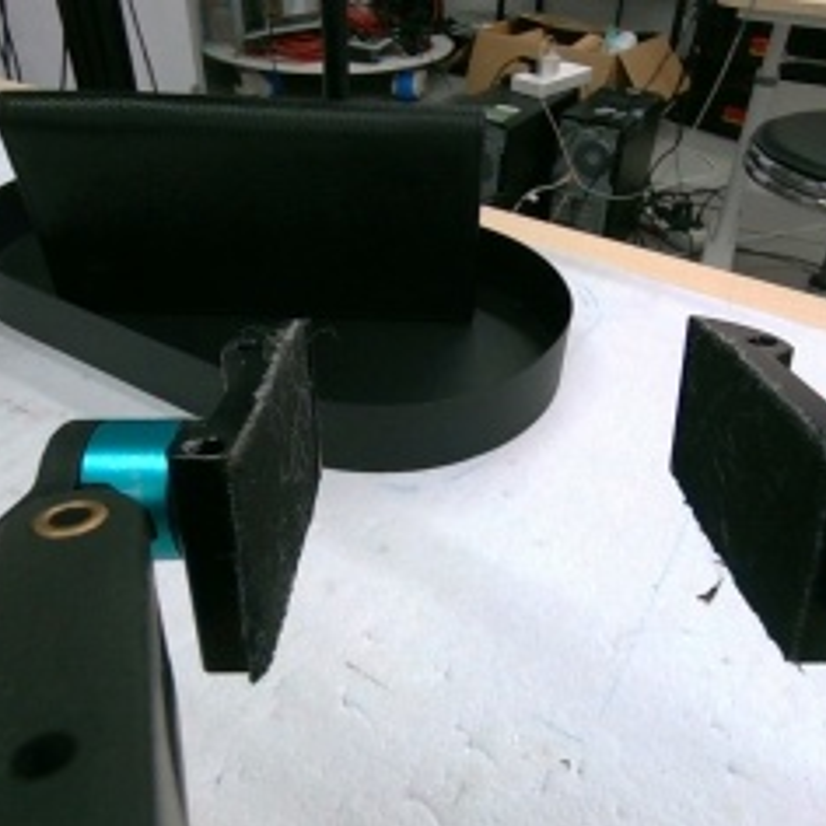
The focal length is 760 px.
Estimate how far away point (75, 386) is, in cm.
30.0
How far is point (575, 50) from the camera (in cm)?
233.9
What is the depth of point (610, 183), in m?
1.66
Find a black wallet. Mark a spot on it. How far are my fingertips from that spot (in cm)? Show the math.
Where the fingertips would meet: at (497, 463), depth ~ 11.2 cm
Black wallet: at (260, 208), depth ~ 30.6 cm
Forward = object depth - fingertip depth = 30.6 - 11.2 = 19.4 cm
Right of the fingertips ~ -8.0 cm
Down from the fingertips ~ -9.1 cm
Total distance = sqrt(forward**2 + right**2 + down**2) = sqrt(19.4**2 + (-8.0)**2 + (-9.1)**2) = 22.9 cm
